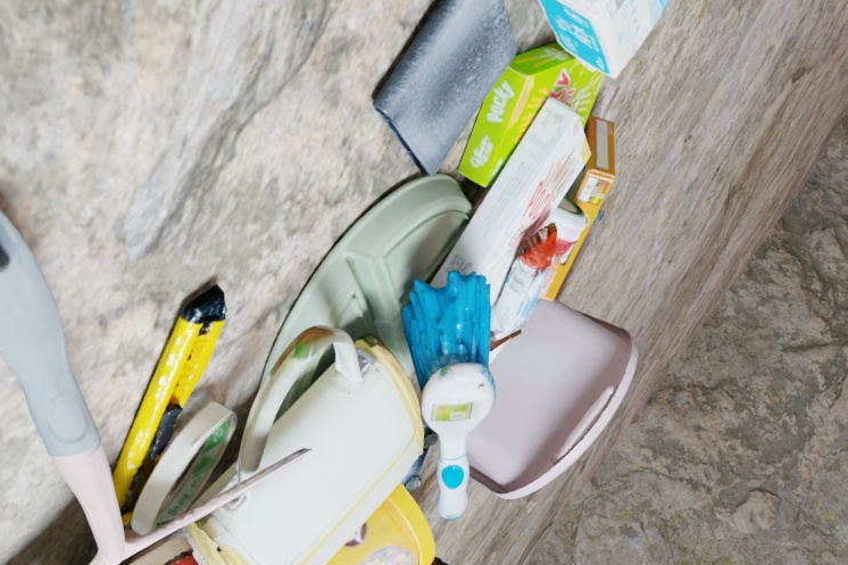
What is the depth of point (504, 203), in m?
0.737
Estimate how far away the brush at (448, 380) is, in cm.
77.3
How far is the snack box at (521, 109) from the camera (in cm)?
75.1
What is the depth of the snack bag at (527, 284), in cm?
77.8
